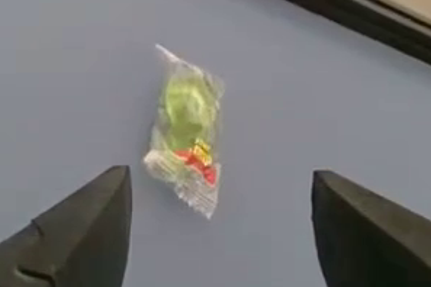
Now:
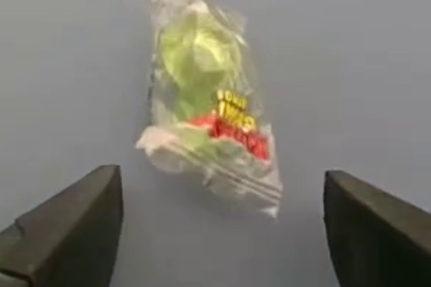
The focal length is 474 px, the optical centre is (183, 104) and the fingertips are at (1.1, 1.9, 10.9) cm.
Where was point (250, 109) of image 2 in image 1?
[211, 152]
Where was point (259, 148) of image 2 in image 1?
[210, 176]
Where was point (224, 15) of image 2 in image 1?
[212, 83]
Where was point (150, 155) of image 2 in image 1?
[150, 169]
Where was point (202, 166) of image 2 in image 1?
[176, 181]
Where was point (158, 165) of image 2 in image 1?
[153, 175]
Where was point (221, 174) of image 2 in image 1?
[185, 187]
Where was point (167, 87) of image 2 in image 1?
[165, 123]
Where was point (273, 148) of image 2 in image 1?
[218, 177]
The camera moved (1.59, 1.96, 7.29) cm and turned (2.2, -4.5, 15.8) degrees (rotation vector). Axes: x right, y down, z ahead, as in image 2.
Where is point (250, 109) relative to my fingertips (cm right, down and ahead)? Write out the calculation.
Match in image 1: (211, 152)
Lens distortion: small
With the camera's turn undone = (211, 152) rotated by (-2.2, 4.5, -15.8) degrees = (263, 156)
Disparity in y = 156 - 109 = 47 px
Pixels from centre = 156 - 104 = 52 px
Depth = (focal length × move down - pixels from centre × move ahead) / disparity = (474 × 1.96 - 52 × 7.29) / 47 = (929.04 - 379.08) / 47 = 549.96 / 47 = 11.7 cm
Right of the camera = (x - centre x) × depth / focal length = (250 - 183) × 11.7 / 474 = 1.7 cm
Down from the camera = (y - centre y) × depth / focal length = (109 - 104) × 11.7 / 474 = 0.1 cm
From the fingertips = (right, down, depth) - fingertips = (1.7, 0.1, 11.7) - (1.1, 1.9, 10.9) = (0.6, -1.8, 0.8) cm
Between the fingers? maybe
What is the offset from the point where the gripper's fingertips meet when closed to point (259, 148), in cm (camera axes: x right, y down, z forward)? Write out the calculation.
Match in image 1: (210, 176)
Lens distortion: small
With the camera's turn undone = (210, 176) rotated by (-2.2, 4.5, -15.8) degrees = (269, 180)
Disparity in y = 180 - 148 = 32 px
Pixels from centre = 180 - 104 = 76 px
Depth = (focal length × move down - pixels from centre × move ahead) / disparity = (474 × 1.96 - 76 × 7.29) / 32 = (929.04 - 554.04) / 32 = 375 / 32 = 11.7 cm
Right of the camera = (x - centre x) × depth / focal length = (259 - 183) × 11.7 / 474 = 1.9 cm
Down from the camera = (y - centre y) × depth / focal length = (148 - 104) × 11.7 / 474 = 1.1 cm
From the fingertips = (right, down, depth) - fingertips = (1.9, 1.1, 11.7) - (1.1, 1.9, 10.9) = (0.8, -0.8, 0.8) cm
Between the fingers? maybe
